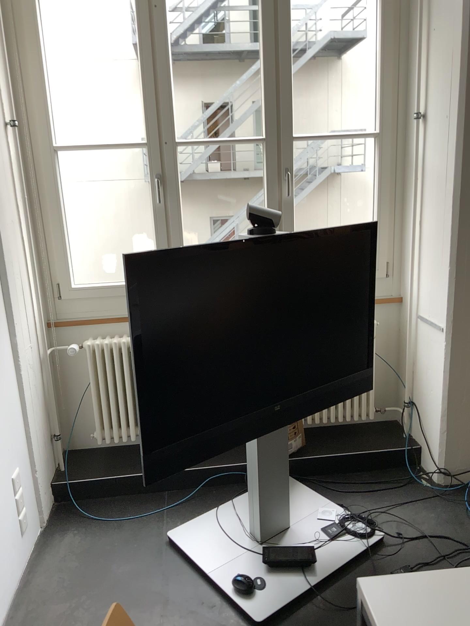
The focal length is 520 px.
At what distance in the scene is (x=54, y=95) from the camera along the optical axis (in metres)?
2.62

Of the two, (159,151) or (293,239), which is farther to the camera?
(159,151)

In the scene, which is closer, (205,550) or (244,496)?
(205,550)

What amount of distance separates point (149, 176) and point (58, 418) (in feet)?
4.83

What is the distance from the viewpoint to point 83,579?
86.3 inches

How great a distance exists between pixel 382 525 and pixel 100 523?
1.35 meters

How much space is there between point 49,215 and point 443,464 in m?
2.42

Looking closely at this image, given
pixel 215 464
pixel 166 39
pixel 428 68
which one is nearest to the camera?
pixel 428 68

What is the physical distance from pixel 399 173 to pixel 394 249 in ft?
1.39

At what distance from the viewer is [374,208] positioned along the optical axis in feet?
9.80

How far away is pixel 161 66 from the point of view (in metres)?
2.62

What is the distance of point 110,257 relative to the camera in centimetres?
286

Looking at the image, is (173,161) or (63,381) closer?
(173,161)

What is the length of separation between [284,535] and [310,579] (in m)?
0.29

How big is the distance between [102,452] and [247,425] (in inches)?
45.8

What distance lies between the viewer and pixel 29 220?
8.34ft

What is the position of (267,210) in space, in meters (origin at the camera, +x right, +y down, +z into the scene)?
(0.13, -0.39, 2.12)

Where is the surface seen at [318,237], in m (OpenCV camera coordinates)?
(0.36, -0.30, 2.23)

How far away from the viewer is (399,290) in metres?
3.01

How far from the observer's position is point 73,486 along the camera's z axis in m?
2.80

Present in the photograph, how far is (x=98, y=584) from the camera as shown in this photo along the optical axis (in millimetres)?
2162

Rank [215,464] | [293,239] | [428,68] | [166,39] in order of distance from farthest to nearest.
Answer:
[215,464], [166,39], [428,68], [293,239]

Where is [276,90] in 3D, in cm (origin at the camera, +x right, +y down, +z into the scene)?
(22, -112, 271)
